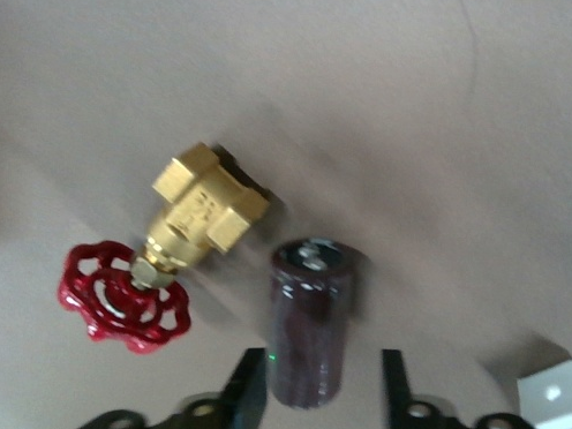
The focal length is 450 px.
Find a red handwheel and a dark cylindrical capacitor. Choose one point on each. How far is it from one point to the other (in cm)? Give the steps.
Red handwheel: pixel (140, 310), depth ≈ 16.8 cm
Dark cylindrical capacitor: pixel (313, 321), depth ≈ 15.6 cm
Difference across the image ≈ 6.6 cm
Depth difference = 16.8 - 15.6 = 1.2 cm
Straight-line distance = sqrt(difference across the image^2 + depth difference^2) = sqrt(6.6^2 + 1.2^2) = 6.7 cm
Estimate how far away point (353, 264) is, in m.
0.16
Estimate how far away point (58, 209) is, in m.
0.20
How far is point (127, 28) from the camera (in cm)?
15.7
